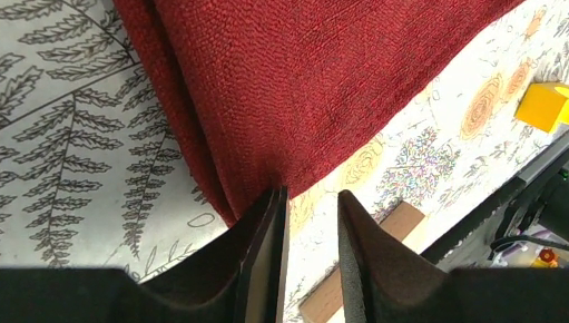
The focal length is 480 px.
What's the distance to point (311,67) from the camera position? ~13 centimeters
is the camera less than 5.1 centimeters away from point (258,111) nope
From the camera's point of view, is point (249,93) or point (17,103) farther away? point (249,93)
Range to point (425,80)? ~17 centimeters
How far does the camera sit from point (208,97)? ~11 centimeters
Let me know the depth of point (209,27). ~10 centimeters
